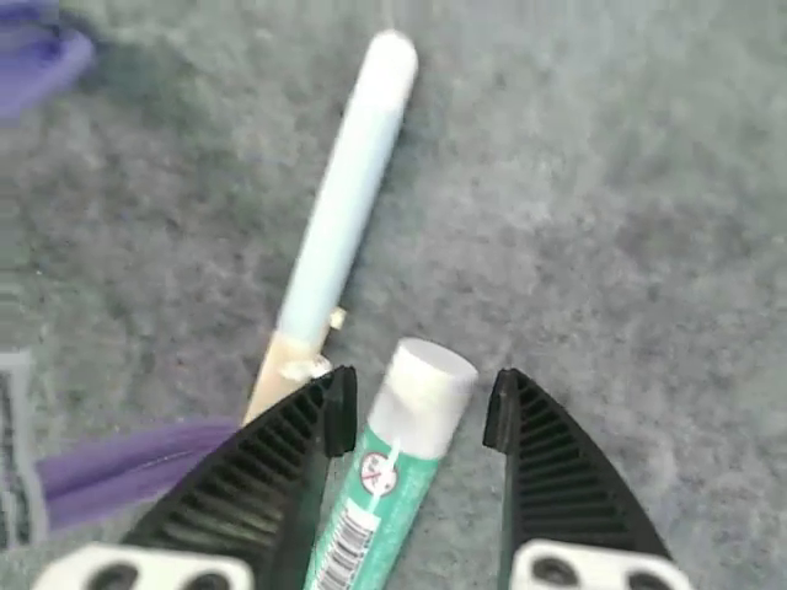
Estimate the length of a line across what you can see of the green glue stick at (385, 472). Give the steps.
Real size ≈ 2.1 cm
Opposite edges: (353, 459), (427, 489)
Size in the image = √((427 - 353)² + (489 - 459)²) = 80 px
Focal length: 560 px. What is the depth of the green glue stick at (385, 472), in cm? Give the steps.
Distance from the camera = focal length · real size / size in the image = 560 · 2.1 / 80 = 14.7 cm
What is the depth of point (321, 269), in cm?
13.8
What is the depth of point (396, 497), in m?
0.14
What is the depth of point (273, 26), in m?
0.14
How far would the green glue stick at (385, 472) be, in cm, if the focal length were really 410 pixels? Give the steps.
Distance from the camera = focal length · real size / size in the image = 410 · 2.1 / 80 = 10.8 cm
